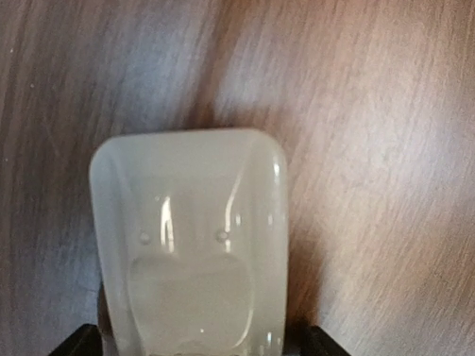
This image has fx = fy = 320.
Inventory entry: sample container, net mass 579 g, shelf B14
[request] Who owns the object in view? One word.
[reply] Unknown
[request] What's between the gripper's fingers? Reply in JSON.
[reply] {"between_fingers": "glossy whitish object with rounded corners"}
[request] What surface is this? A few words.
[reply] Brown wood-grain surface
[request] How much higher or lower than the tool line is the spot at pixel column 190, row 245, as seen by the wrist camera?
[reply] up: 5 centimetres
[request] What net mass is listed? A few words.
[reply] 579 g
